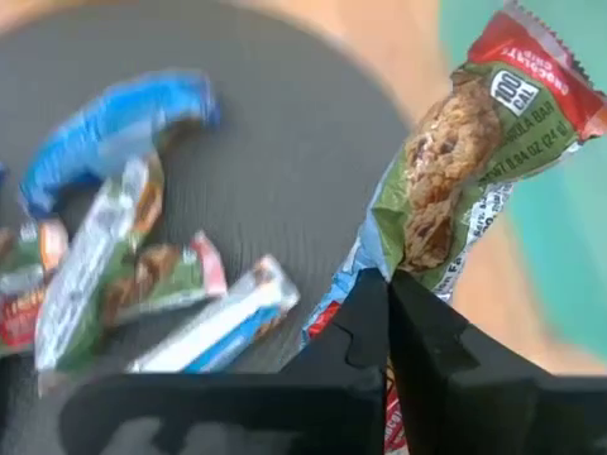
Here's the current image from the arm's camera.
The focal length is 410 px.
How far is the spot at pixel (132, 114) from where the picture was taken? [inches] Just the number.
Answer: 9.4
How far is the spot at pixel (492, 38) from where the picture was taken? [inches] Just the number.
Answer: 3.8
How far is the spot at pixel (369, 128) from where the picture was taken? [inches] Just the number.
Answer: 10.1
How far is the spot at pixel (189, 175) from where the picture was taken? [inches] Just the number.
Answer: 10.3
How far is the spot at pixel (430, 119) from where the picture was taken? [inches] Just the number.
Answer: 4.0
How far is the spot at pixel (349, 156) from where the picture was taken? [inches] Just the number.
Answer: 10.0
